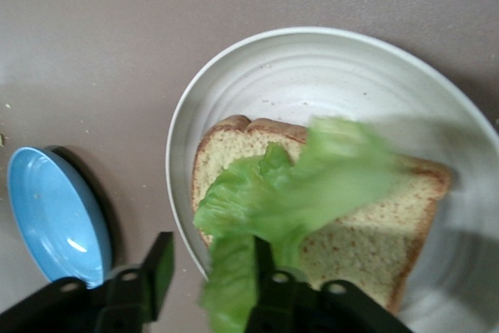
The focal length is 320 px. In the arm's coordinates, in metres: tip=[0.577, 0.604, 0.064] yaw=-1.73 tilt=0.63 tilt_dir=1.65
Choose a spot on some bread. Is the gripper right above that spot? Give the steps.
Bread: at (366, 221)
Spot straight below the gripper: (214, 251)
Offset right in the image ≈ 0.063 m
Offset up in the image ≈ 0.016 m
Image right, in the arm's axes = (cos(yaw), sin(yaw)) = (cos(-1.73), sin(-1.73)) = (-0.159, -0.987)
Image up, in the arm's axes = (-sin(yaw), cos(yaw)) = (0.987, -0.159)
Move = offset right × image right + offset up × image up = 0.063 × (-0.159, -0.987) + 0.016 × (0.987, -0.159) = (0.006, -0.065) m
Goal = tip + move = (0.577, 0.604) + (0.006, -0.065) = (0.583, 0.539) m
Distance to move = √(0.006² + (-0.065)²) = 0.065 m
Lined up (within 0.02 m)? 0.065 ≥ 0.02, so no
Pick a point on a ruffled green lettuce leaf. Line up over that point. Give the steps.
Ruffled green lettuce leaf: at (300, 193)
Spot straight below the gripper: (214, 251)
Offset right in the image ≈ 0.038 m
Offset up in the image ≈ 0.035 m
Image right, in the arm's axes = (cos(yaw), sin(yaw)) = (cos(-1.73), sin(-1.73)) = (-0.159, -0.987)
Image up, in the arm's axes = (-sin(yaw), cos(yaw)) = (0.987, -0.159)
Move = offset right × image right + offset up × image up = 0.038 × (-0.159, -0.987) + 0.035 × (0.987, -0.159) = (0.029, -0.043) m
Goal = tip + move = (0.577, 0.604) + (0.029, -0.043) = (0.606, 0.561) m
Distance to move = √(0.029² + (-0.043)²) = 0.052 m
Lined up already (within 0.02 m)? 0.052 ≥ 0.02, so no
